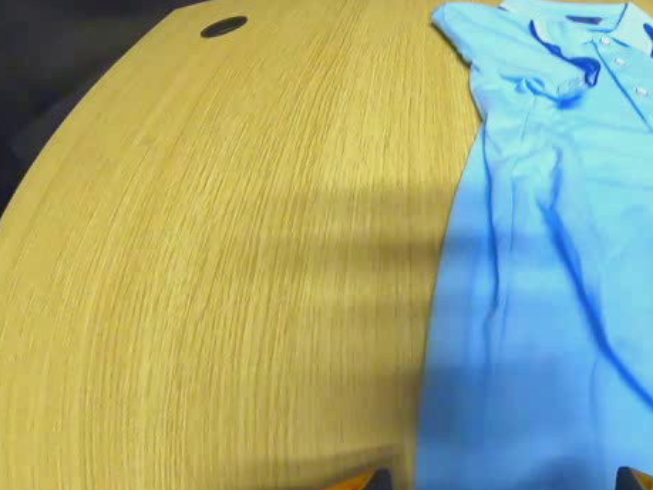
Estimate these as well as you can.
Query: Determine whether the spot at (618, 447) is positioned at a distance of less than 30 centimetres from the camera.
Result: Yes
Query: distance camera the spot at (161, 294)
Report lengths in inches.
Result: Roughly 10.1 inches
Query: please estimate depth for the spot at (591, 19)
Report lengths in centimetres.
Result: Roughly 36.2 centimetres
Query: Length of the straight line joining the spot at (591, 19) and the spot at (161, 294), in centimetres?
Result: Roughly 46.9 centimetres
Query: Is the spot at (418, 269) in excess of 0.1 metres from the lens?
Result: Yes
